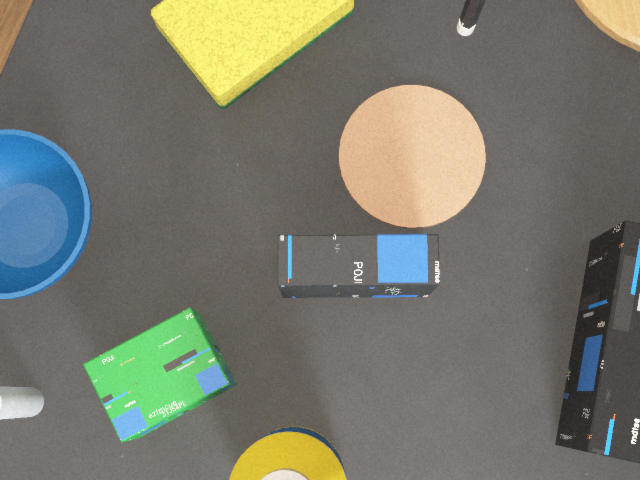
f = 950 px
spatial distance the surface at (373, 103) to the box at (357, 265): 13 cm
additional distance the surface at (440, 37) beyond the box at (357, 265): 9 cm
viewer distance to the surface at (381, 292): 56 cm
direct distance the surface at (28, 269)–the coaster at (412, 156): 25 cm
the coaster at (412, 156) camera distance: 59 cm
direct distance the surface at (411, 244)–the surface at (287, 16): 17 cm
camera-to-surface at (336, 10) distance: 59 cm
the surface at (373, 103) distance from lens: 60 cm
